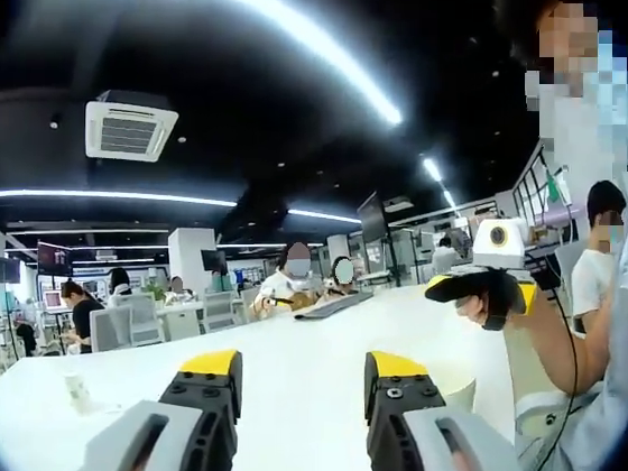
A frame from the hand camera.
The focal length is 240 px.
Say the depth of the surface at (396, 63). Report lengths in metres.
1.82
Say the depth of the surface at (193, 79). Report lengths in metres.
1.66
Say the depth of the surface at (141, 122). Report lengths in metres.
1.63
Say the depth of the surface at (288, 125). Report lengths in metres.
2.74
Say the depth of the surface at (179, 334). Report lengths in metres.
2.49
